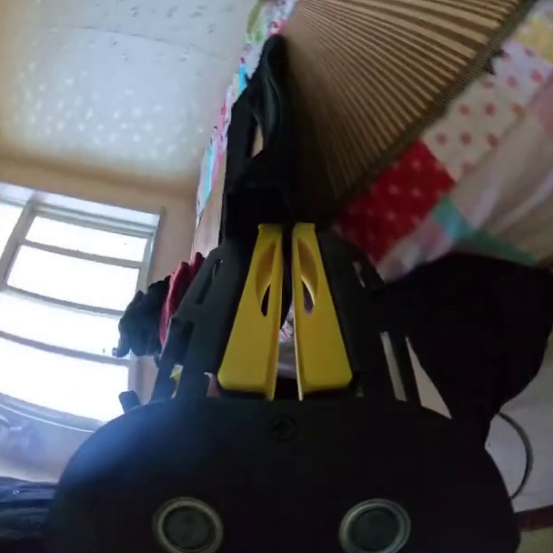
I'm trying to figure out how much farther back the point at (179, 91) is than the point at (148, 33). Any idea? Roughly is fine.

41 centimeters

What's the additional depth of the point at (142, 372) compared with the point at (218, 165)? Roughly is fine.

59 centimeters

What is the depth value of the point at (55, 302)? Roughly is fine.

160 centimeters

